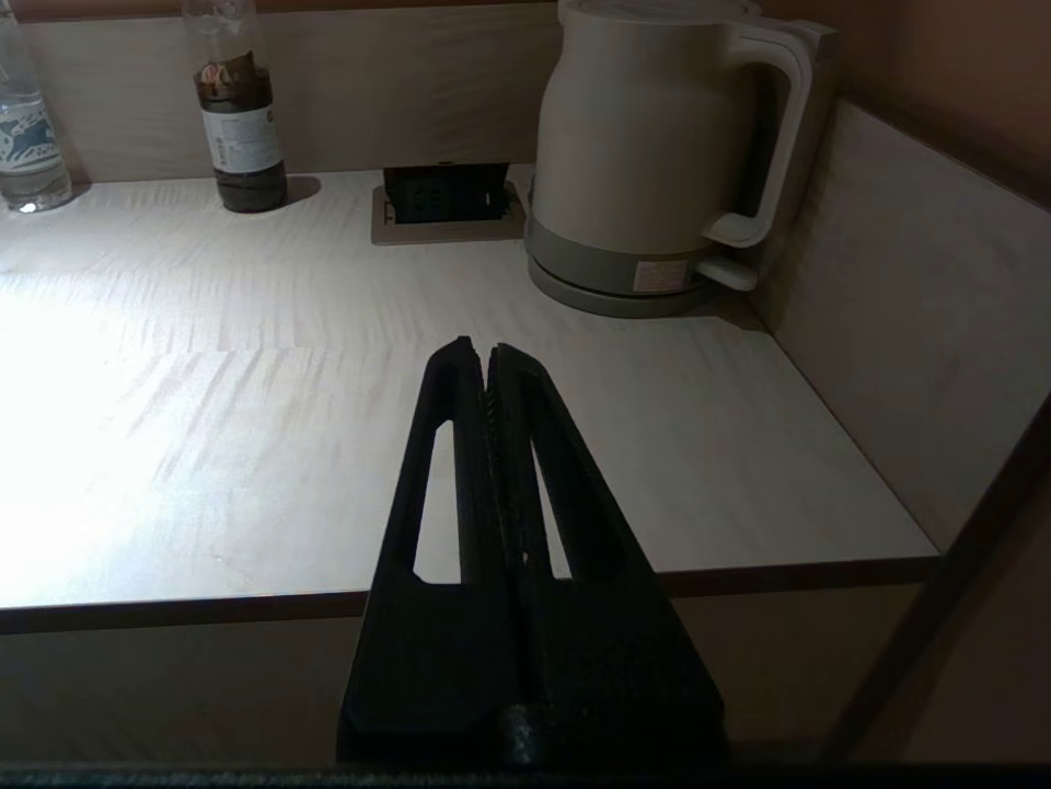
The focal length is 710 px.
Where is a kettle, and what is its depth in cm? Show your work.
Pixel: (647, 113)
Edge pixels: (539, 140), (804, 174)
Size in the image = sqrt((804 - 539)^2 + (174 - 140)^2) = 267 px
True size: about 16.5 cm
Depth = focal length * true size / size in the image = 710 * 16.5 / 267 = 43.9 cm
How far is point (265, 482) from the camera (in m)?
0.374
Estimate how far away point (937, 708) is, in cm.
35.8
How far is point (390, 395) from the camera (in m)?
0.429
